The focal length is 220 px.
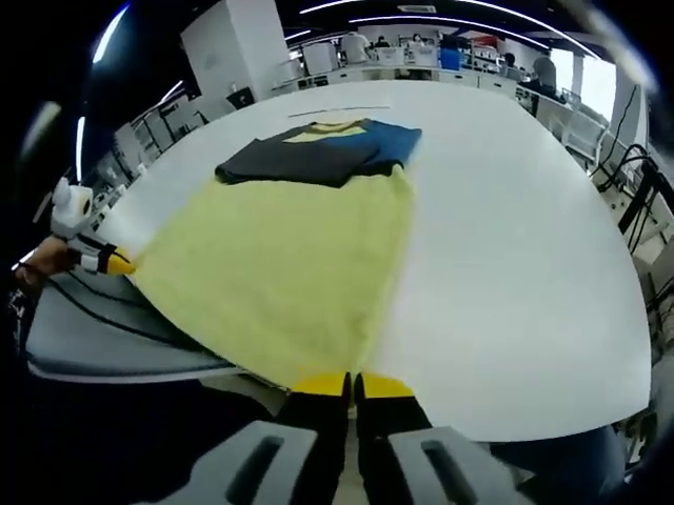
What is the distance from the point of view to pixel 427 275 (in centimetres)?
15.4

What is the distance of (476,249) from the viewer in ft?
0.521

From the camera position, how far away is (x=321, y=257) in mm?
170

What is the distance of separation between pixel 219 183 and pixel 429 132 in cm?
36.4

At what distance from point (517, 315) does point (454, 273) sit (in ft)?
0.195

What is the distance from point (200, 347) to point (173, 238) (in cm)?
19.1

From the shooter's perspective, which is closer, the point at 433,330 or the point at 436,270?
the point at 433,330

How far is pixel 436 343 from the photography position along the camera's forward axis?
0.412 ft

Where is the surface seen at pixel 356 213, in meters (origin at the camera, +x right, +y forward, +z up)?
(0.007, 0.196, 0.050)

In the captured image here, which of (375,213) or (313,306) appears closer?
(313,306)

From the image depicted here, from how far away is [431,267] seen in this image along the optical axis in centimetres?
15.8

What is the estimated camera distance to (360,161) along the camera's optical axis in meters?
0.248

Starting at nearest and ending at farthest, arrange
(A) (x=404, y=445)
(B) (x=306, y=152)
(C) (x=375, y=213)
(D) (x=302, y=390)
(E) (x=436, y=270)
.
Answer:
(A) (x=404, y=445), (D) (x=302, y=390), (E) (x=436, y=270), (C) (x=375, y=213), (B) (x=306, y=152)

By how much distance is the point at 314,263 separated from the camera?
16.7 centimetres

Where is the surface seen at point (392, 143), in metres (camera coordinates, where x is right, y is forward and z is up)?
(0.061, 0.270, 0.174)

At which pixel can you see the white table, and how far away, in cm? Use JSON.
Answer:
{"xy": [506, 263], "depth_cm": 14.6}

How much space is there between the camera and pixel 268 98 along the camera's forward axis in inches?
82.95
